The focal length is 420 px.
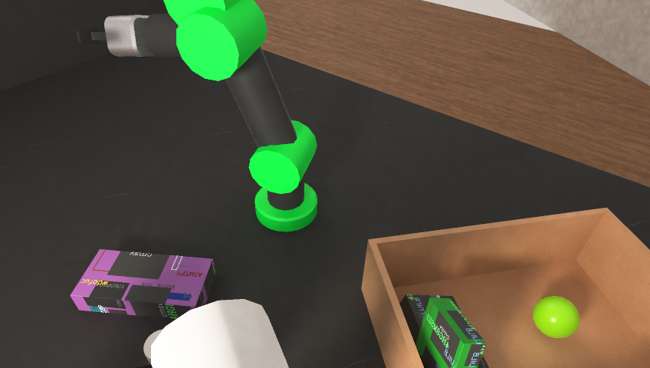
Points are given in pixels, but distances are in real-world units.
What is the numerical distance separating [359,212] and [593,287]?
0.416m

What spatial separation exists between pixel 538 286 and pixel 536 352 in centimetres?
12.5

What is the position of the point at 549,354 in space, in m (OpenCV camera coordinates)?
(0.326, 0.247, 0.611)

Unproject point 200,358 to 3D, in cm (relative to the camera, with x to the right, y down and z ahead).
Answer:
(-6.7, 9.3, 22.5)

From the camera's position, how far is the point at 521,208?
2.790ft

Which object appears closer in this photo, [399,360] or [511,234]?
[399,360]

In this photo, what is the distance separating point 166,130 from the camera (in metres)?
1.027

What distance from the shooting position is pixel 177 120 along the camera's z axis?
1.062m

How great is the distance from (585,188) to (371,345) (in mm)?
608

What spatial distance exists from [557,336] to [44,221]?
891mm

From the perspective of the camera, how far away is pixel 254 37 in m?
0.586

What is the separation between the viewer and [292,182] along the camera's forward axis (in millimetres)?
706

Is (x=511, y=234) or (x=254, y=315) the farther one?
(x=511, y=234)

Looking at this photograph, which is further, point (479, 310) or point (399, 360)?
point (479, 310)

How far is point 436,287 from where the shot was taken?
2.277 feet

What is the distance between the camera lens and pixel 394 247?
0.623 m

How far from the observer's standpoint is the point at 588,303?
2.229 ft

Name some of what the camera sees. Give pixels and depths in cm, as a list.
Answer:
- box (144, 284): 64.1 cm
